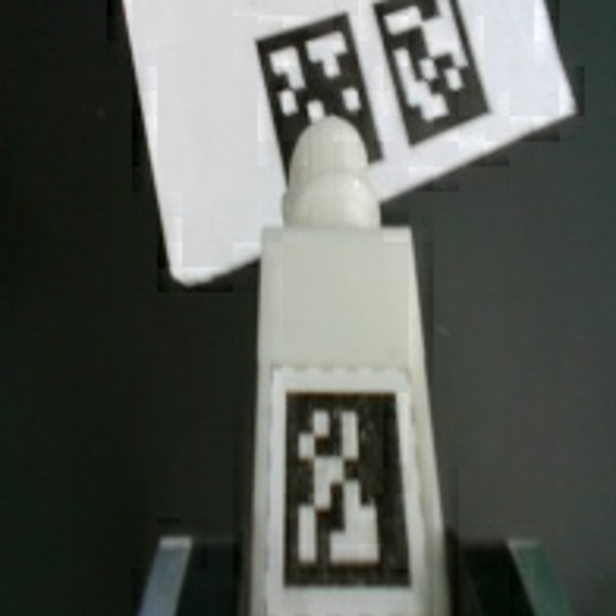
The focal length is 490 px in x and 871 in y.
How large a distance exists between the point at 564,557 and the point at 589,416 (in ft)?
0.131

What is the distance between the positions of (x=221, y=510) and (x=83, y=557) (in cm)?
4.6

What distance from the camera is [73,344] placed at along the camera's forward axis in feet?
0.592

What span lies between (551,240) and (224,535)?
0.170m

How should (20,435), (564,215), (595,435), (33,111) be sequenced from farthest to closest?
(564,215) > (595,435) > (33,111) > (20,435)

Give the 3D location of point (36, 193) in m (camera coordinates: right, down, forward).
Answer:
(-0.102, -0.024, 0.189)

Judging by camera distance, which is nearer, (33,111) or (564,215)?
(33,111)

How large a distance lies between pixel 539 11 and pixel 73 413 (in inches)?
9.86

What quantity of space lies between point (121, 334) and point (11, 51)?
3.18 inches

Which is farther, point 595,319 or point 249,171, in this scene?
point 595,319

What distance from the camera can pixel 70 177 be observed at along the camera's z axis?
0.193 metres

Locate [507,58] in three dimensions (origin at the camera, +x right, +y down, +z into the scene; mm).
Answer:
(102, -72, 254)

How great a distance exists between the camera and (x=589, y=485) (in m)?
0.214

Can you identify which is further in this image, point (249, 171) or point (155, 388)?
point (249, 171)

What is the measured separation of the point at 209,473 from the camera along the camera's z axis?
7.13 inches

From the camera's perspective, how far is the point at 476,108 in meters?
0.243

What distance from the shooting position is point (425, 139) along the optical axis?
232 millimetres

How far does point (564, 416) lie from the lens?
218mm

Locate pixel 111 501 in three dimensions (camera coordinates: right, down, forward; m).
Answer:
(-0.068, 0.038, 0.172)

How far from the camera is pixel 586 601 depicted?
20.2 cm

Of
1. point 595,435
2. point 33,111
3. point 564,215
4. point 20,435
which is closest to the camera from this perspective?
point 20,435

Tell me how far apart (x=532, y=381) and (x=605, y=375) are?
0.038 meters

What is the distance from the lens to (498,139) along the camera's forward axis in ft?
0.794
